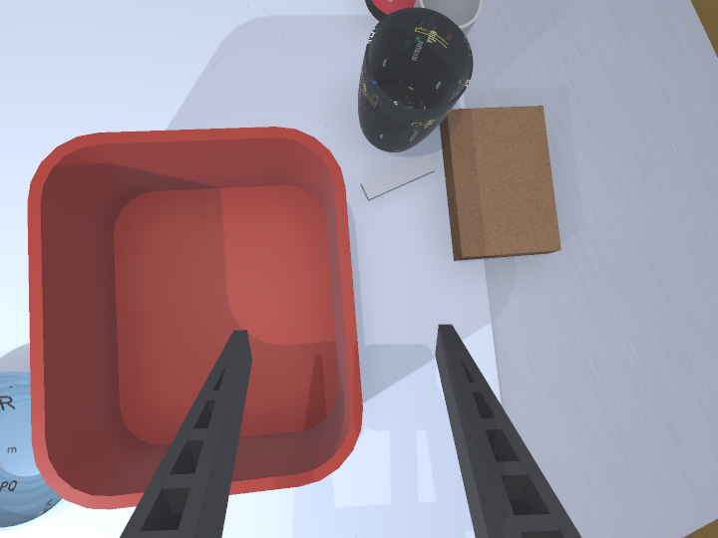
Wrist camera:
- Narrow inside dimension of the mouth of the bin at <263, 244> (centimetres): 17 centimetres
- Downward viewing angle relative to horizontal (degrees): 81 deg
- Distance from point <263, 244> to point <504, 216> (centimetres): 20 centimetres
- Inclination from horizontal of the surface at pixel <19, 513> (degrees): 55 deg
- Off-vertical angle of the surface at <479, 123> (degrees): 90 deg
